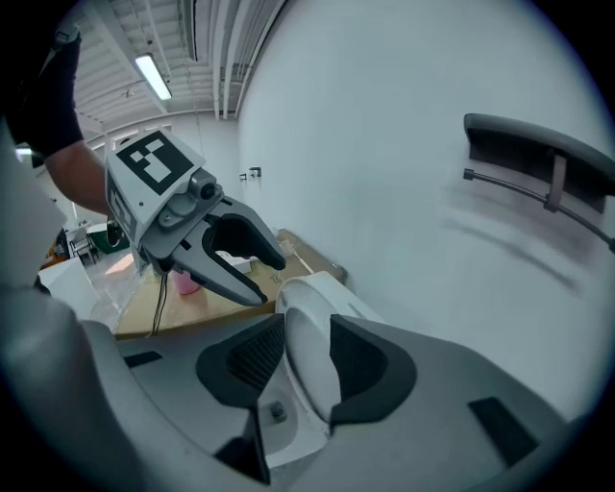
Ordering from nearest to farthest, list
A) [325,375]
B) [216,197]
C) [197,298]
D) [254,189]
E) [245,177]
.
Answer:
1. [216,197]
2. [325,375]
3. [197,298]
4. [254,189]
5. [245,177]

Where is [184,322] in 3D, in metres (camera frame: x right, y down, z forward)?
(-0.336, 0.217, 0.304)

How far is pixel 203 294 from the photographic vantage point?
1.363ft

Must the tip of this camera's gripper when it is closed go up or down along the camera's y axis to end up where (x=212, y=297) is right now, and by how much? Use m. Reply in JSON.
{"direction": "down", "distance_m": 0.119}

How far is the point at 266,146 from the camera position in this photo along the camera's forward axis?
3.625ft

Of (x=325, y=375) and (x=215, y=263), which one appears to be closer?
(x=215, y=263)

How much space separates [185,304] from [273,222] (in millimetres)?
972

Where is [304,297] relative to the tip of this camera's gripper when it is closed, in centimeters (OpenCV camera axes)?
(0.5, 3.9, 13.6)

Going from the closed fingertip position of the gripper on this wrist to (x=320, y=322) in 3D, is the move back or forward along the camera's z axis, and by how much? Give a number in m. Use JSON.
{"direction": "forward", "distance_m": 0.089}

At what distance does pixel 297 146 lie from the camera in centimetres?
67.3

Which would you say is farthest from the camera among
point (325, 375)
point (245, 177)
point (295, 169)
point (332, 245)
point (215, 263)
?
point (245, 177)

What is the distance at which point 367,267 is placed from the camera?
43.8 cm

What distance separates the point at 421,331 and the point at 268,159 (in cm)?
139.2

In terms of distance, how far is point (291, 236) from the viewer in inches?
33.57

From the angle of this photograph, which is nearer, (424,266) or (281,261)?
(281,261)

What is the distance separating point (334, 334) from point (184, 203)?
0.168 meters

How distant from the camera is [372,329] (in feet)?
0.244

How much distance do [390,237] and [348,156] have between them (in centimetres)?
28.8

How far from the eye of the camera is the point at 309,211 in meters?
0.688

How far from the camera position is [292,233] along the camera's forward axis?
3.005 ft

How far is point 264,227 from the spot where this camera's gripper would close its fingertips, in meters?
0.114

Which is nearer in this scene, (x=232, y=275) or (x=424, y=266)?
(x=232, y=275)

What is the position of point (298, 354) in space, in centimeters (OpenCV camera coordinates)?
(-2.0, 31.5, 35.8)

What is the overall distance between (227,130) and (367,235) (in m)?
3.999

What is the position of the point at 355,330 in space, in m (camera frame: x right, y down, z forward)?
(0.029, 0.051, 0.076)

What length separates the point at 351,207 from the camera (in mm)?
456

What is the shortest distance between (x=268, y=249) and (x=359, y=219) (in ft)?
1.149
